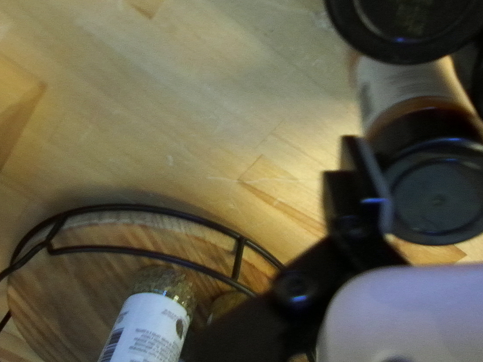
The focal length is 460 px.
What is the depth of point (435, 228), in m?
0.148
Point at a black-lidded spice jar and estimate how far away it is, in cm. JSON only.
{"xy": [447, 177], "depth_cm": 13.8}
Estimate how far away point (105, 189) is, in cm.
30.7
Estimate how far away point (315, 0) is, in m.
0.224
